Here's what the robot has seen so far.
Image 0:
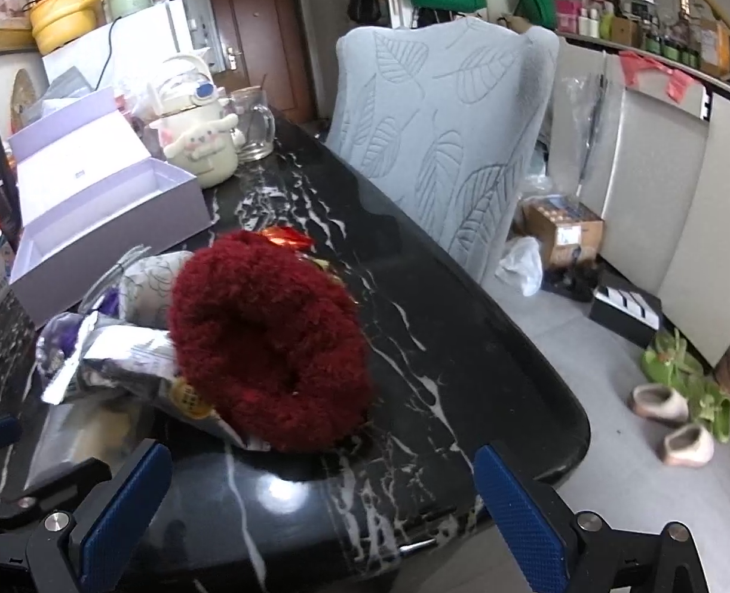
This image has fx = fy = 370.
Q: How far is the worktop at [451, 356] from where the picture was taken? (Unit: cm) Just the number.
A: 20.7
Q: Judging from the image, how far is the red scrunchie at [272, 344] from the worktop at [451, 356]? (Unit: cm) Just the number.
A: 10.6
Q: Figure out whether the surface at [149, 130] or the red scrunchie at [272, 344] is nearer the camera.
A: red scrunchie at [272, 344]
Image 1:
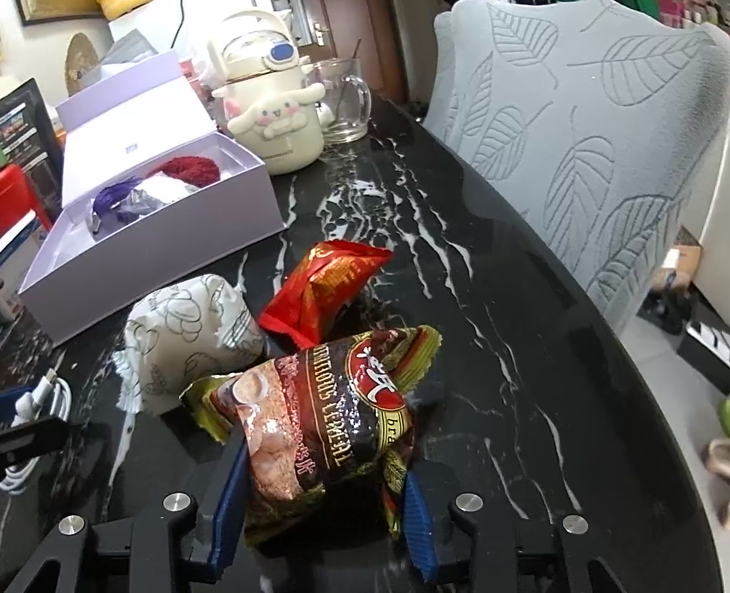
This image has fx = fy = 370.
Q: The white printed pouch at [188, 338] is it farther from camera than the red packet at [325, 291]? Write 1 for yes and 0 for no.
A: 0
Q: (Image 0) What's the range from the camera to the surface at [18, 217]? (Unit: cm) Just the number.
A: 41.2
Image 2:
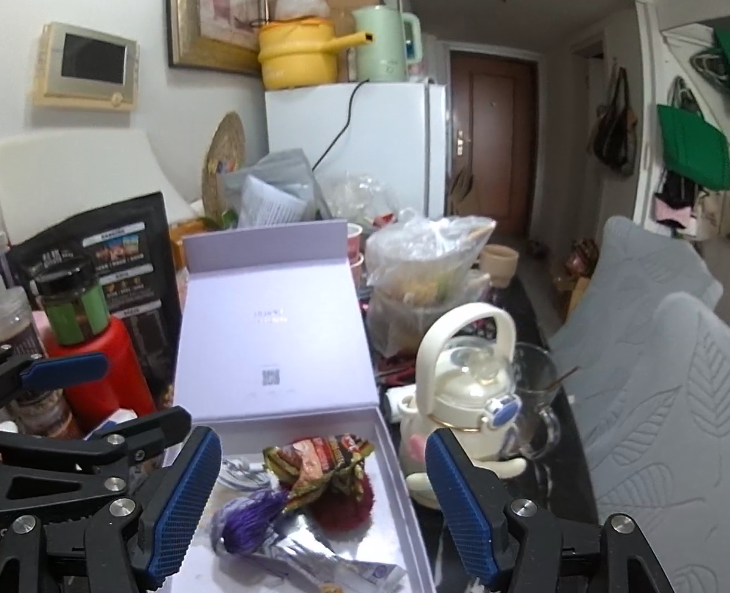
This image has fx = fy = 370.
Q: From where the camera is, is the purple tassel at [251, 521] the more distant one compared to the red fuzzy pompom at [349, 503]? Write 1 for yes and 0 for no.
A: 0
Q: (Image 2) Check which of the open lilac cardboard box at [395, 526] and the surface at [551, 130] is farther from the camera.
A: surface at [551, 130]
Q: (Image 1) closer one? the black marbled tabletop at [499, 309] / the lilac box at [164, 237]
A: black marbled tabletop
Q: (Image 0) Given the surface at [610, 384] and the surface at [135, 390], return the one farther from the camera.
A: surface at [610, 384]
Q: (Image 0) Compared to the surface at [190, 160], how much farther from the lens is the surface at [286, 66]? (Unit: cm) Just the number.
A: 298.2
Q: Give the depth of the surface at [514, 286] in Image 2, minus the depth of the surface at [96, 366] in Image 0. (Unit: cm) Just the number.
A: 65.1
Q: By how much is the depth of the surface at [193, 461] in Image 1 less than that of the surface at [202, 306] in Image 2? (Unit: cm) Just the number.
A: 29.1
